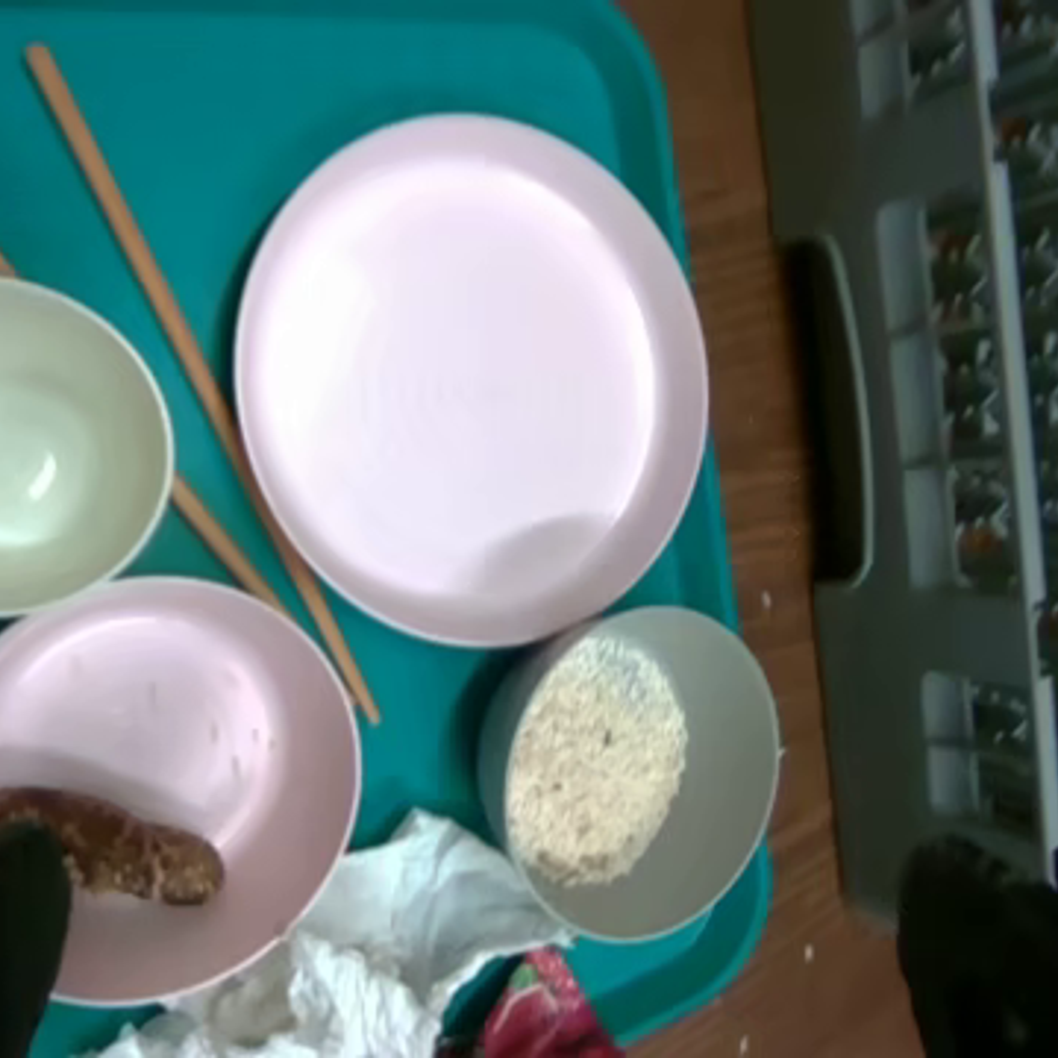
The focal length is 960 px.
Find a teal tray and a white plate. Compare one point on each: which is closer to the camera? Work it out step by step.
Teal tray: at (233, 86), depth ≈ 31.6 cm
White plate: at (474, 354), depth ≈ 35.3 cm
Compare the depths: 31.6 < 35.3
Closer to the camera: teal tray
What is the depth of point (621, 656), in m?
0.38
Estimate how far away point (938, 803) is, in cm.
39.9
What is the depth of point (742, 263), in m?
0.42
